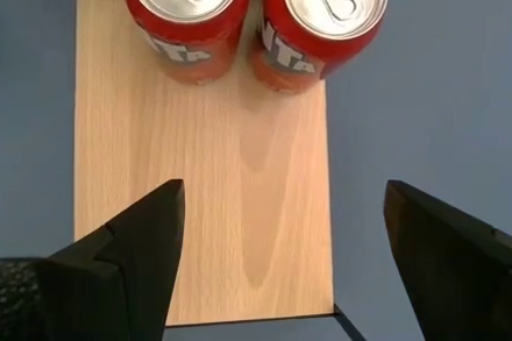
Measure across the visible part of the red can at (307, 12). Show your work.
Physical span ≈ 5.8 cm
Edges: (264, 3), (379, 28)
Span in pixels = √((379 - 264)² + (28 - 3)²) = 118 px
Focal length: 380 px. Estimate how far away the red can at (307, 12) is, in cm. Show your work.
Distance = focal length × physical span / span in pixels = 380 × 5.8 / 118 = 18.7 cm
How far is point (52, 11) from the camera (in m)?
0.33
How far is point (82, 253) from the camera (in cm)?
6.3
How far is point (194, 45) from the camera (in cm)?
18.9
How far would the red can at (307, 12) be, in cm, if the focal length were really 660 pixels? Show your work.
Distance = focal length × physical span / span in pixels = 660 × 5.8 / 118 = 32.4 cm
